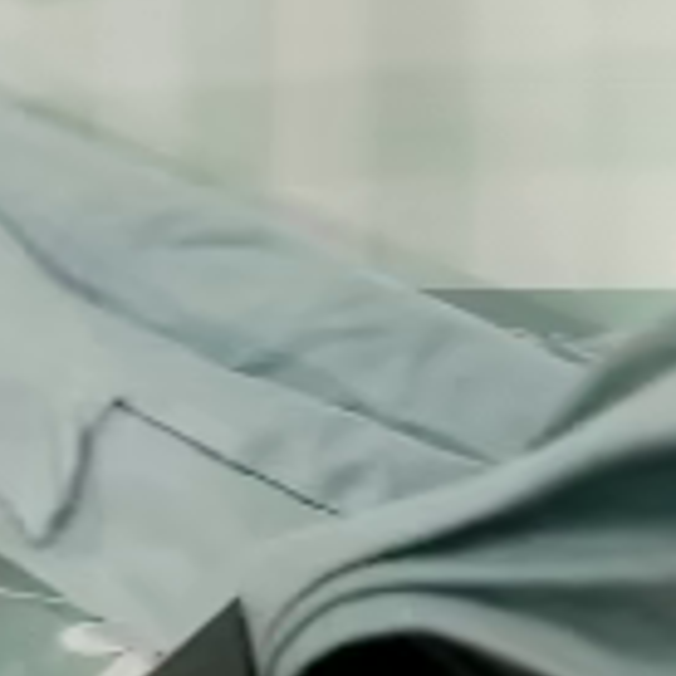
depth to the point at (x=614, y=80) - 39.9 cm
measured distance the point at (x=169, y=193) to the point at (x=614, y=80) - 17.2 cm
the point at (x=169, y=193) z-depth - 44.7 cm
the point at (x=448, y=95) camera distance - 41.9 cm
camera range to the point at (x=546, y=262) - 40.2 cm
